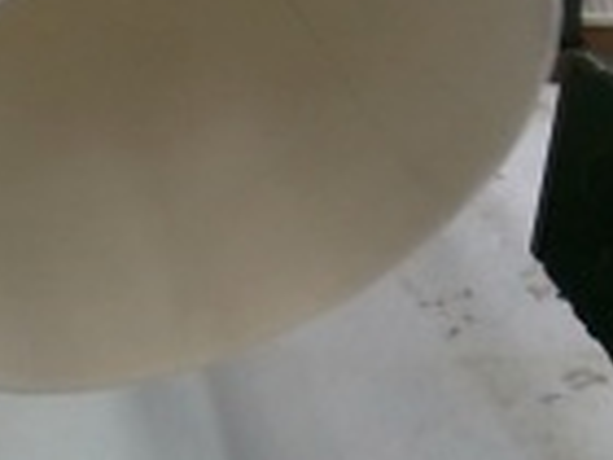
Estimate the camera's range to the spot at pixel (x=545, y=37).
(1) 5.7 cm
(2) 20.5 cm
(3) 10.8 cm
(3)
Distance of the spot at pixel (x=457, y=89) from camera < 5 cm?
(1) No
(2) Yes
(1)
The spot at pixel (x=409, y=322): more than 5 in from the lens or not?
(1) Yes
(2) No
(1)
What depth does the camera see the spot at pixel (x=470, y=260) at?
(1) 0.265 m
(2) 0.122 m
(1)
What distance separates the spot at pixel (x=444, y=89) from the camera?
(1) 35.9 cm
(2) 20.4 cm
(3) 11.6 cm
(3)
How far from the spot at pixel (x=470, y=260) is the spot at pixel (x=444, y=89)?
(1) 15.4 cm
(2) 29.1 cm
(1)
